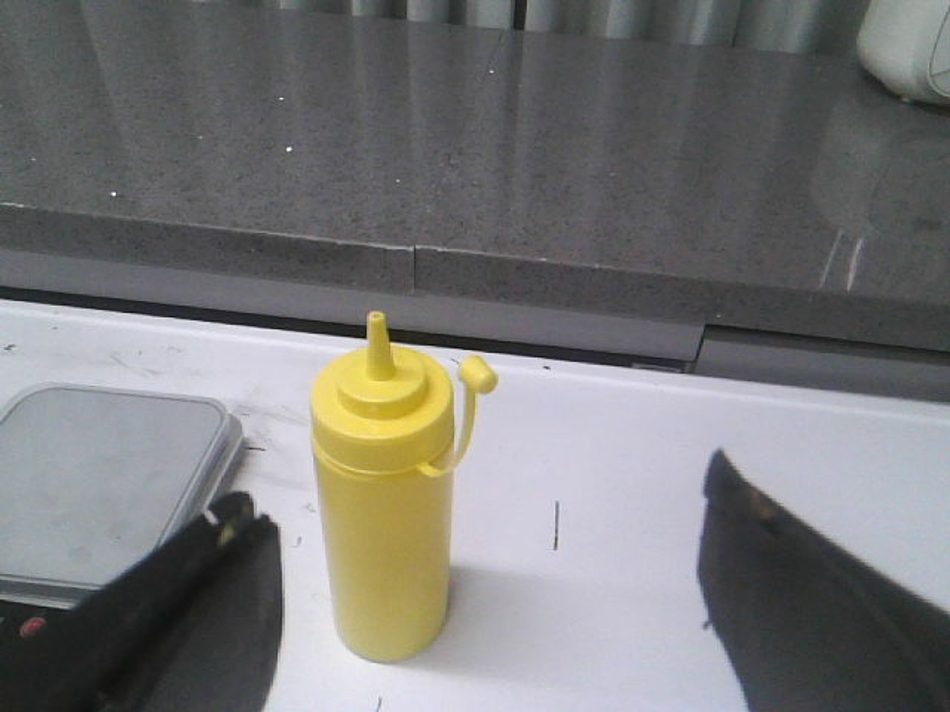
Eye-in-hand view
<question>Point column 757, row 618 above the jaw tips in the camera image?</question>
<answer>No.</answer>
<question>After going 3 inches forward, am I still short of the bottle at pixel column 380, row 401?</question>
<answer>Yes.</answer>
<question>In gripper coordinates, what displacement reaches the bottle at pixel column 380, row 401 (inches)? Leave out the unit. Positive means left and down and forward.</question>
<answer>[1.6, 2.1, 6.4]</answer>
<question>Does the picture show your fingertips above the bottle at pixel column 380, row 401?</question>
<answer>No.</answer>
